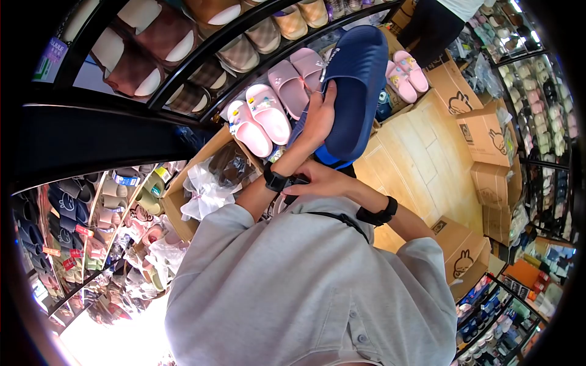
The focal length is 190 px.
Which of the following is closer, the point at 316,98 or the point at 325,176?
the point at 316,98

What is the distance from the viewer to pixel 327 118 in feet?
1.09

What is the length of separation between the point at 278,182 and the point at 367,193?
18.6 cm

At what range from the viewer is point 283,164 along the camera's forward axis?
0.37 meters

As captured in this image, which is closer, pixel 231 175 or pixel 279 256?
pixel 279 256

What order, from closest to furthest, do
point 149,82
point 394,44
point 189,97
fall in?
point 149,82
point 189,97
point 394,44

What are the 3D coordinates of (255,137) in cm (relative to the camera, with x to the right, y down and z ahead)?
(-15.9, -17.2, 65.6)

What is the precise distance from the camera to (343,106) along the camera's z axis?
1.090 feet

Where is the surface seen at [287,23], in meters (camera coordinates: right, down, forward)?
(-0.036, -0.517, 0.435)

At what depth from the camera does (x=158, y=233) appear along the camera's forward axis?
96.3 cm

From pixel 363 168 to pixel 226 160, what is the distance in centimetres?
115.1

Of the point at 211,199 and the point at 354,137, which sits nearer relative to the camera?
the point at 354,137

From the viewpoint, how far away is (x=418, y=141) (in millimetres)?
1546

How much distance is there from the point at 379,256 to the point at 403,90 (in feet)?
2.55

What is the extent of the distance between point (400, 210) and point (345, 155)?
0.18 meters

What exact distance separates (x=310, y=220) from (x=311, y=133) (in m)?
0.17

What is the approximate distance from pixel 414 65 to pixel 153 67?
97.7cm

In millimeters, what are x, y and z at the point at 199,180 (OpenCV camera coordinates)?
(-451, -19, 768)

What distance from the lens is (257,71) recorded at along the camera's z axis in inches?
22.10

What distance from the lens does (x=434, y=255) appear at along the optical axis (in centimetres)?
30.8

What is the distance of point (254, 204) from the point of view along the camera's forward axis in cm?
38.9

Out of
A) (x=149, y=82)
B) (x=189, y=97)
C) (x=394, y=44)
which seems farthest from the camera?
(x=394, y=44)

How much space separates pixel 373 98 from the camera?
0.29 m
